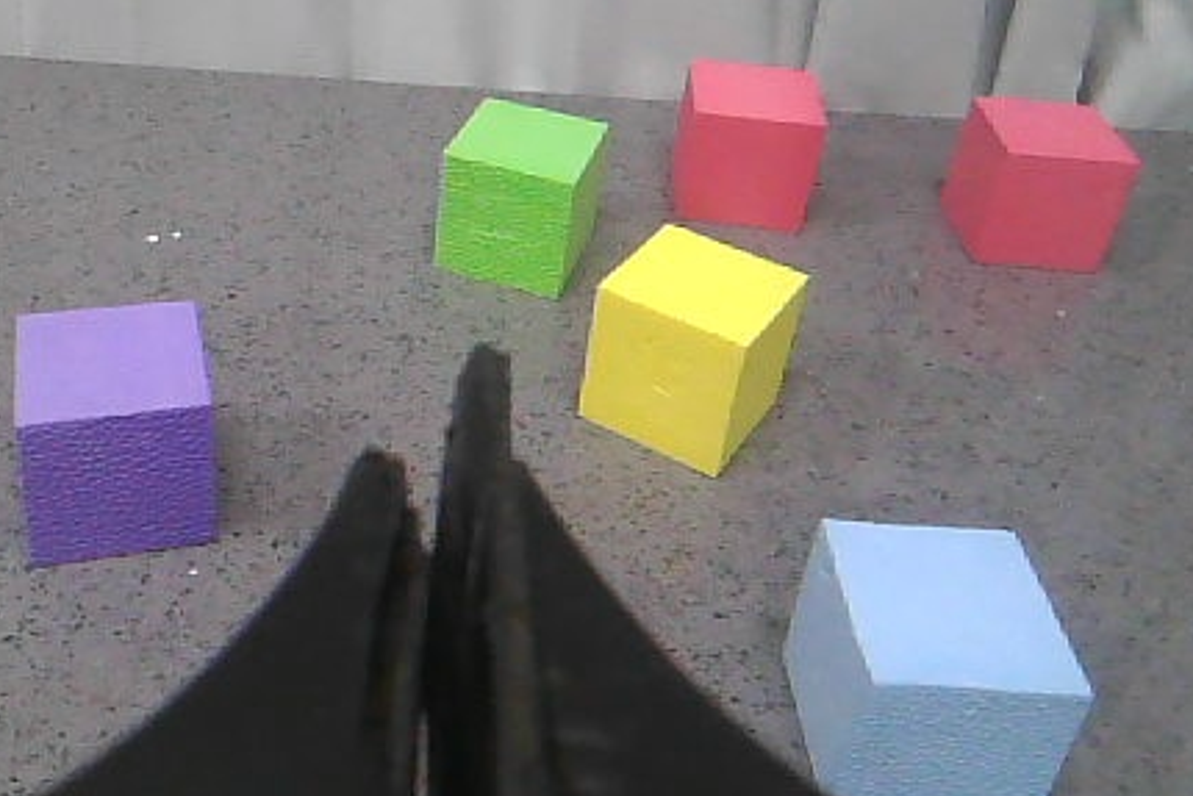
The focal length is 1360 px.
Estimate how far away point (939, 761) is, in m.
0.375
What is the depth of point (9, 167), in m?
0.666
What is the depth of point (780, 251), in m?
0.649
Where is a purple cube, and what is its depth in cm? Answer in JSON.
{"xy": [109, 378], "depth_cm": 44.0}
